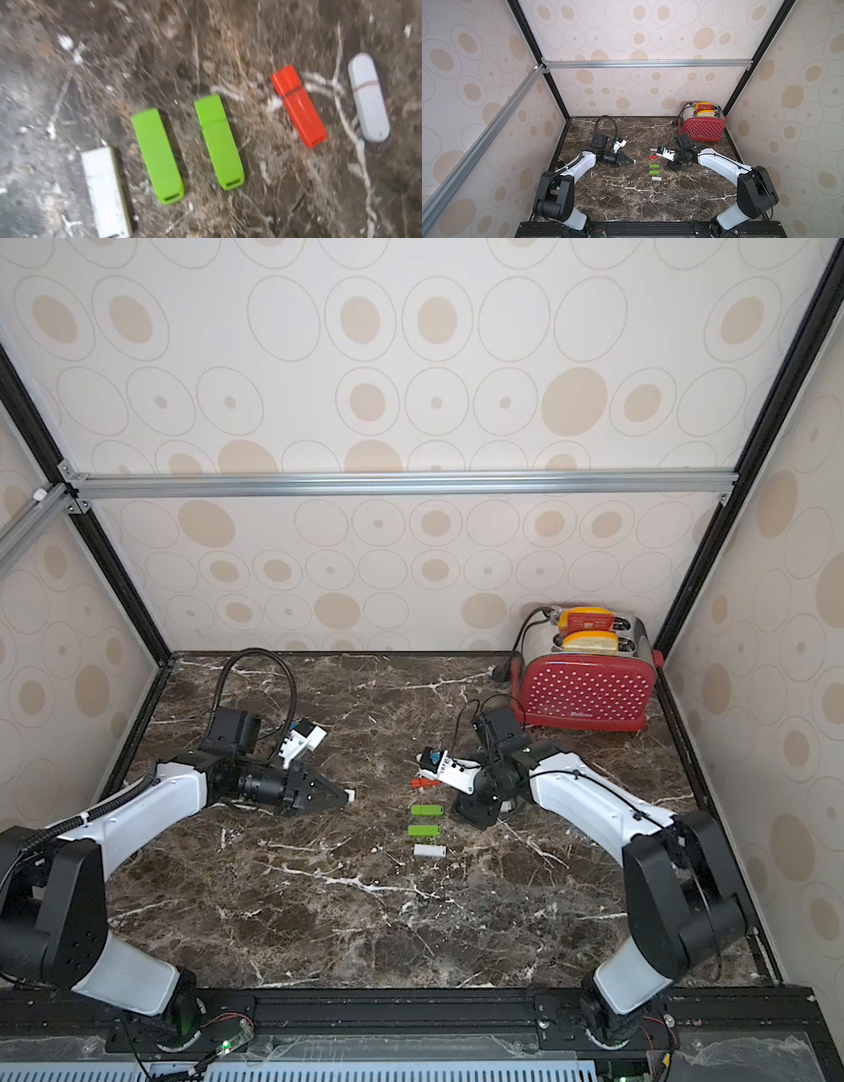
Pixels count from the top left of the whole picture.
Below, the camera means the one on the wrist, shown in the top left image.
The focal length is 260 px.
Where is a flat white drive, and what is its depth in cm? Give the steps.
Position in the image: (107, 195)
Edges: (90, 199), (122, 191)
Span in pixels = √((122 - 90)² + (199 - 191)²) = 33 px
Real span ≈ 2.0 cm
Depth = focal length · real span / span in pixels = 260 · 2.0 / 33 = 15.8 cm
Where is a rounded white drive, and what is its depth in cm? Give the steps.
Position in the image: (370, 97)
Edges: (354, 101), (382, 94)
Span in pixels = √((382 - 354)² + (101 - 94)²) = 29 px
Real span ≈ 2.1 cm
Depth = focal length · real span / span in pixels = 260 · 2.1 / 29 = 18.8 cm
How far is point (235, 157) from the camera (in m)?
0.173
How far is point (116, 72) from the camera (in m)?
0.178
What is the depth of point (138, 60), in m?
0.180
